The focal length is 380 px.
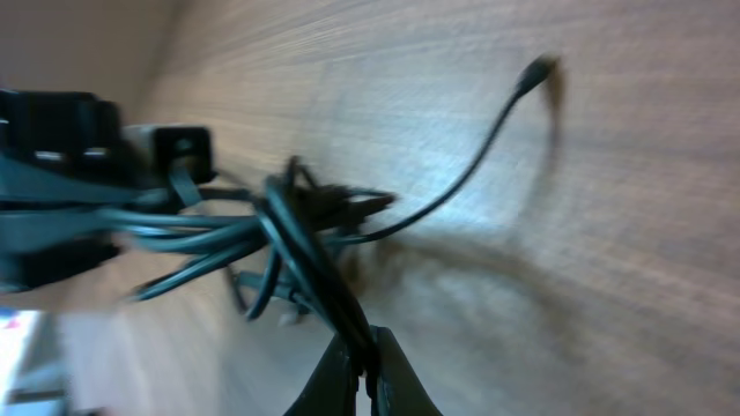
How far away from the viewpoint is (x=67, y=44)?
65.8 cm

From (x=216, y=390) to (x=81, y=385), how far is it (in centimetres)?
39.3

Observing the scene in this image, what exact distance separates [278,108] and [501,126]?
0.736ft

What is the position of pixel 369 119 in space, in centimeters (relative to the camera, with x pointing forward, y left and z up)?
(25.5, -0.2, 5.9)

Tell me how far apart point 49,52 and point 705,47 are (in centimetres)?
87.2

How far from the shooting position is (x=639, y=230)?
5.35 inches

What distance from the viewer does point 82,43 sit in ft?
2.197

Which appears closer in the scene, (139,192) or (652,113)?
(652,113)

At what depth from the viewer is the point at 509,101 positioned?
186 mm

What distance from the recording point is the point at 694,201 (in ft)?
0.419

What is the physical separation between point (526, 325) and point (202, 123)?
17.56 inches

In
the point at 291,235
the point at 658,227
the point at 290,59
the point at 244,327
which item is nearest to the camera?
the point at 291,235

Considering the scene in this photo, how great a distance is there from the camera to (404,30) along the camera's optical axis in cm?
25.4

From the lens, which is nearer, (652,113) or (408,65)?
(652,113)

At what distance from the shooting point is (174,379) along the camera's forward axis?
1.148 feet

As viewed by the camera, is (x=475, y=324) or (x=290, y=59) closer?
(x=475, y=324)

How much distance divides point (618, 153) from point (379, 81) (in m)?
0.156

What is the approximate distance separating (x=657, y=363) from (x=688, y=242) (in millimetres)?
42

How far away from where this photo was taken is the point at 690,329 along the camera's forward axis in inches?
4.73

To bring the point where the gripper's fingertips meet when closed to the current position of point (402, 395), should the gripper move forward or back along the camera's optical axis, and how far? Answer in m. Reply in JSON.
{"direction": "back", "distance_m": 0.034}

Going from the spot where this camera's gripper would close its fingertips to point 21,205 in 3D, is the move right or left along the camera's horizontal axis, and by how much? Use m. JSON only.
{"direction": "left", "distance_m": 0.160}

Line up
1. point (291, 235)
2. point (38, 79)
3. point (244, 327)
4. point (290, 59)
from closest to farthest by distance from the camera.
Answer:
point (291, 235)
point (244, 327)
point (290, 59)
point (38, 79)

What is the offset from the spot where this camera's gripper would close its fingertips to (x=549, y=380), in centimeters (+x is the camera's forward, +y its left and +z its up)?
(4.8, -7.1, -3.2)

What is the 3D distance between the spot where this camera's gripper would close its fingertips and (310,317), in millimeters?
158

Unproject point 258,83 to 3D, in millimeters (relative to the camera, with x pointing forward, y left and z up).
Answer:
(390, 112, 129)

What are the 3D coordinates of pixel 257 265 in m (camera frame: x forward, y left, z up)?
(0.302, 0.088, -0.047)

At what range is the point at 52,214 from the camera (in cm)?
17.1
